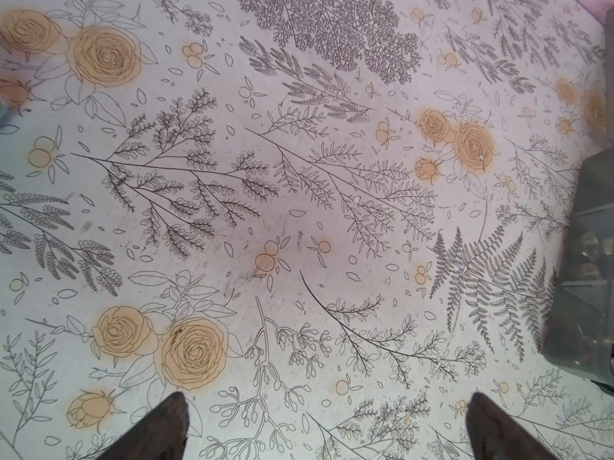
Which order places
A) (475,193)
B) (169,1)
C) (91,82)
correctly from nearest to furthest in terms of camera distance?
(91,82), (169,1), (475,193)

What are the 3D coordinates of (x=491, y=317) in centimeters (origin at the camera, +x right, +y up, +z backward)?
(15.1, -6.7, -21.9)

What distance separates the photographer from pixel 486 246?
0.754ft

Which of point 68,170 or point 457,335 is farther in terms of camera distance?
point 457,335

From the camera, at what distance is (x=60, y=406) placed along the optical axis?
160mm

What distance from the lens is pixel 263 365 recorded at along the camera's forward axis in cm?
18.2

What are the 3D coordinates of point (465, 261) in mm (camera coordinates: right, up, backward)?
(130, -24, -223)

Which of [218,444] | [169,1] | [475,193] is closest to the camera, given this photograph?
[218,444]

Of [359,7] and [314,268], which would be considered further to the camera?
[359,7]

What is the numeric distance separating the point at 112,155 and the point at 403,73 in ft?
0.739

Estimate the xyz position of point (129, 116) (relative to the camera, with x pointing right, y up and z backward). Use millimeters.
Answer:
(-111, 67, -195)

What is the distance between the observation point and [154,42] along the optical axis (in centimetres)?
20.7

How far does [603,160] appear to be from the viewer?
9.54 inches

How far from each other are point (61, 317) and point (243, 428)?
0.119 meters

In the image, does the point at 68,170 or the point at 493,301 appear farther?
the point at 493,301

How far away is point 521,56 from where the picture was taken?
279 mm

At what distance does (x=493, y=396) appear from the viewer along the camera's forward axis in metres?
0.207

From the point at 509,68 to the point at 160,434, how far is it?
36.5 cm

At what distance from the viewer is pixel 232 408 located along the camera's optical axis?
0.174m

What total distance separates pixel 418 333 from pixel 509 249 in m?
0.112

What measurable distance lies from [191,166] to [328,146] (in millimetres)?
96

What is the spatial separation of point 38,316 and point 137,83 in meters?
0.141

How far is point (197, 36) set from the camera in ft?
0.702
